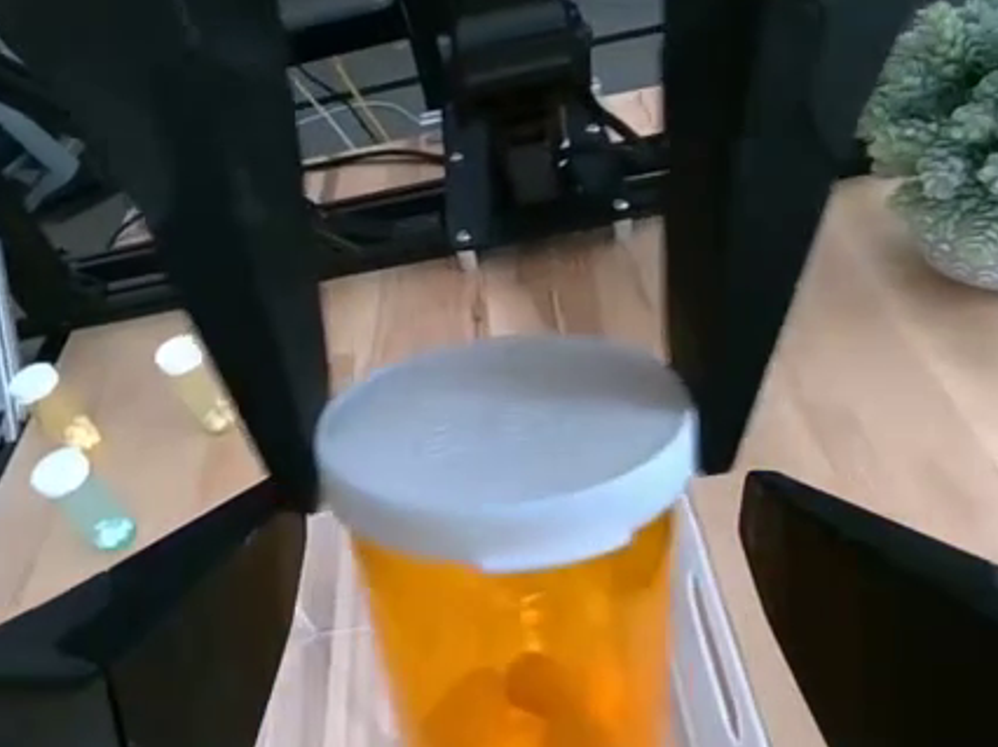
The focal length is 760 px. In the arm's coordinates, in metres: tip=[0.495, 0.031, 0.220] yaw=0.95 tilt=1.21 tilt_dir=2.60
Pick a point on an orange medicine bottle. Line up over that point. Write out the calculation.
Orange medicine bottle: pixel (502, 584)
Spot straight below the gripper: (534, 499)
Error right in the picture ≈ -0.002 m
Error up in the picture ≈ -0.028 m
Picture right, in the arm's axes = (cos(yaw), sin(yaw)) = (cos(0.95), sin(0.95)) = (0.582, 0.813)
Picture up, in the arm's axes = (-sin(yaw), cos(yaw)) = (-0.813, 0.582)
Move = error right × picture right + error up × picture up = -0.002 × (0.582, 0.813) + (-0.028) × (-0.813, 0.582) = (0.022, -0.018) m
New position = tip + move = (0.495, 0.031) + (0.022, -0.018) = (0.517, 0.013) m
Length of the move = √(0.022² + (-0.018)²) = 0.028 m
Lined up already (within 0.02 m)? 0.028 ≥ 0.02, so no
